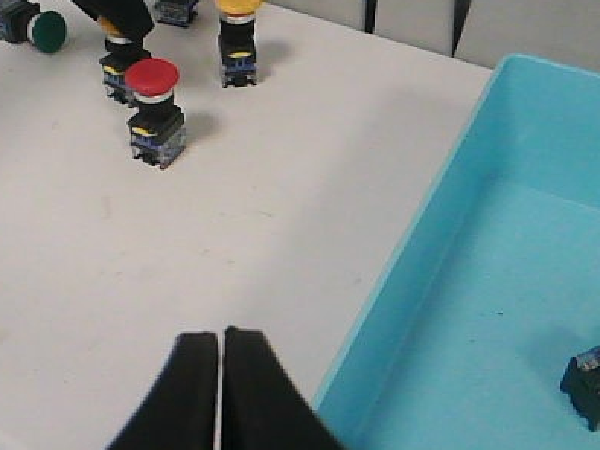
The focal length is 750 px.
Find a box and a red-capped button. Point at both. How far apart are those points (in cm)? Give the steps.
Box: pixel (555, 241), depth ≈ 51.3 cm
Red-capped button: pixel (153, 77), depth ≈ 53.8 cm
Difference across the image ≈ 29.9 cm
Depth difference = 53.8 − 51.3 = 2.5 cm
Total distance = √(difference across the image² + depth difference²) = √(29.9² + 2.5²) = 30.0 cm
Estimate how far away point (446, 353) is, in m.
0.452
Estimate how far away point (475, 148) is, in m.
0.485
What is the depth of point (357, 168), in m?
0.580
